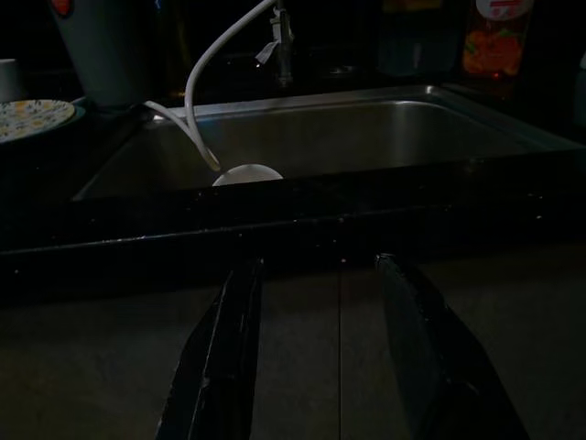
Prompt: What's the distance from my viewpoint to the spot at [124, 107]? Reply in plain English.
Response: From the lens, the spot at [124, 107] is about 23.7 in away.

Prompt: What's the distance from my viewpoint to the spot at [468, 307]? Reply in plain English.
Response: From the lens, the spot at [468, 307] is about 12.2 in away.

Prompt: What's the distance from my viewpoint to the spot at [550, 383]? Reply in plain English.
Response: From the lens, the spot at [550, 383] is about 14.7 in away.

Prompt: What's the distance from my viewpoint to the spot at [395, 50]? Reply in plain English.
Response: From the lens, the spot at [395, 50] is about 25.6 in away.

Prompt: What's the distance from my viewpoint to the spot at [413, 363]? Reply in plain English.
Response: From the lens, the spot at [413, 363] is about 3.2 in away.

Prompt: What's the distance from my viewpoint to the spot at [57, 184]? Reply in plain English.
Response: From the lens, the spot at [57, 184] is about 13.7 in away.

